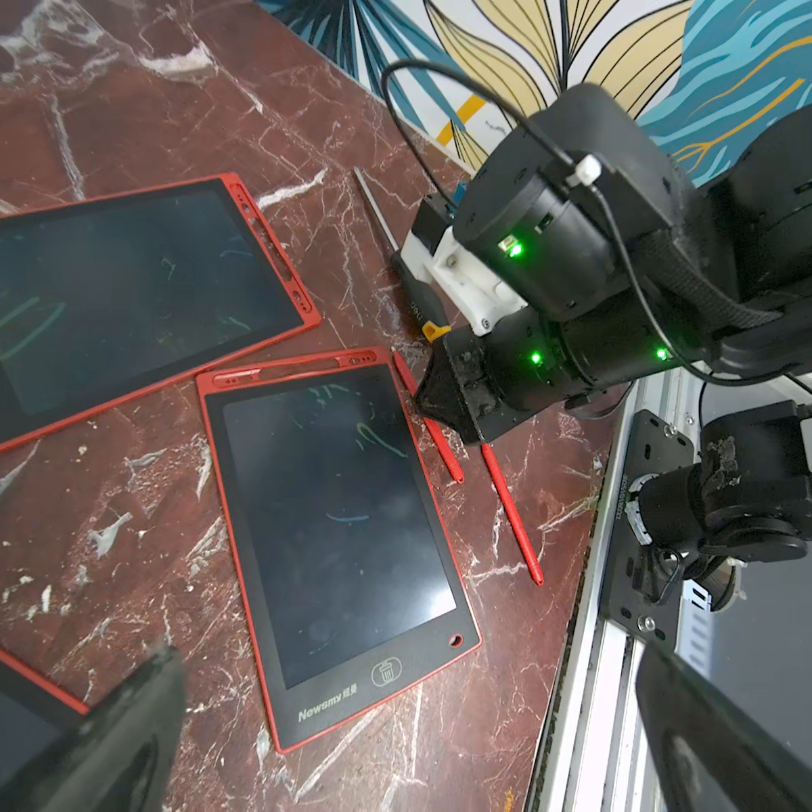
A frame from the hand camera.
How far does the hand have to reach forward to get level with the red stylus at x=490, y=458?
25.4cm

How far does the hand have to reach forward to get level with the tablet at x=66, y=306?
22.9cm

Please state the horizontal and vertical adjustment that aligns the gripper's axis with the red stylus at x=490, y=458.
6.7cm right / 11.9cm down

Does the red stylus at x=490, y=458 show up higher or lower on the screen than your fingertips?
higher

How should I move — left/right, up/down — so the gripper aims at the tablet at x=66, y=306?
22.3cm left / 0.7cm up

